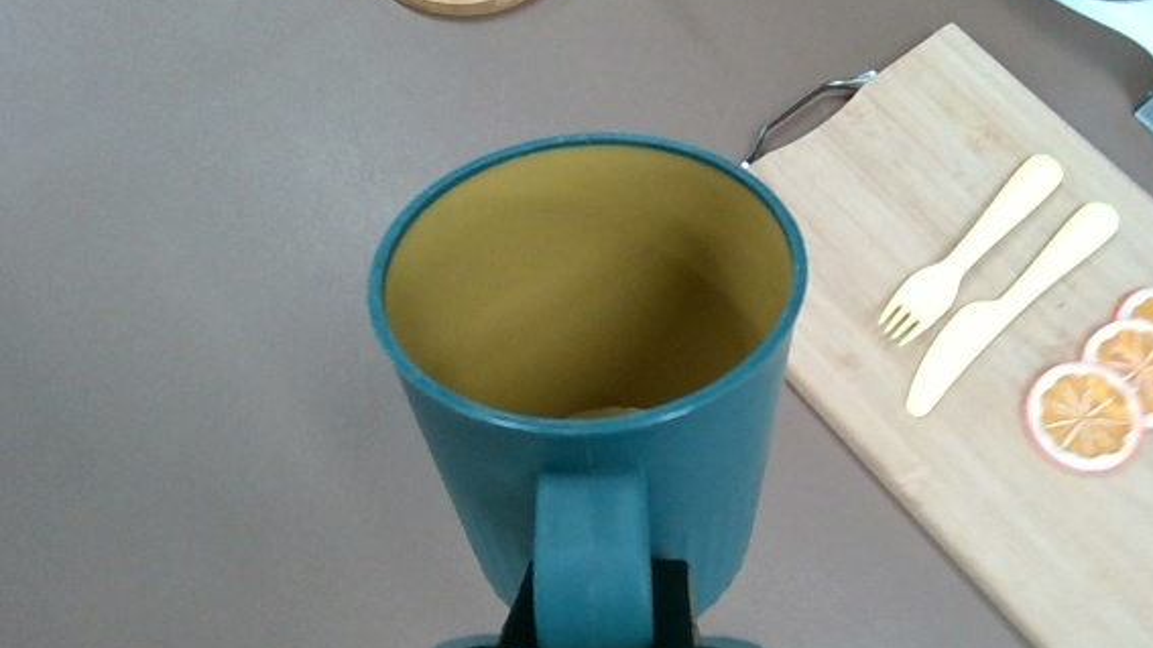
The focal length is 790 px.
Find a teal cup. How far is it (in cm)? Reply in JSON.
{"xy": [584, 299], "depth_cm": 20.8}
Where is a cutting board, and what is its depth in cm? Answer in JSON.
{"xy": [1119, 569], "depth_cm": 38.2}
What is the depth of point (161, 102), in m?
0.464
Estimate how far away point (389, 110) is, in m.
0.470
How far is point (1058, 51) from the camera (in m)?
0.507
